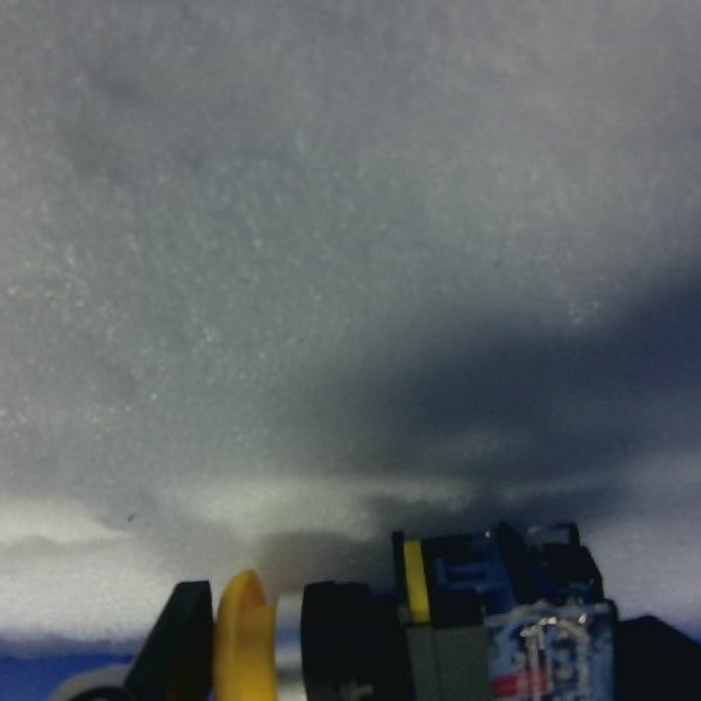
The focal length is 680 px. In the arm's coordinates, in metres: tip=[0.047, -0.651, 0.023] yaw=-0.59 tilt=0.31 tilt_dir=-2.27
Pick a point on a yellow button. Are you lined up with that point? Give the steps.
Yellow button: at (435, 641)
Where the gripper would land: (411, 595)
Gap right in the picture: about 0.003 m
Gap up in the picture: about 0.015 m, ignoring height (the point only appears below the landing spot because of the viewpoint)
Picture right, in the arm's axes = (cos(yaw), sin(yaw)) = (cos(-0.59), sin(-0.59)) = (0.831, -0.556)
Picture up, in the arm's axes = (-sin(yaw), cos(yaw)) = (0.556, 0.831)
Move = gap right * picture right + gap up * picture up = 0.003 * (0.831, -0.556) + 0.015 * (0.556, 0.831) = (0.011, 0.011) m
Goal = tip + move = (0.047, -0.651) + (0.011, 0.011) = (0.058, -0.640) m
Length of the move = sqrt(0.011^2 + 0.011^2) = 0.016 m
Lined up (within 0.02 m)? 0.016 < 0.02, so yes
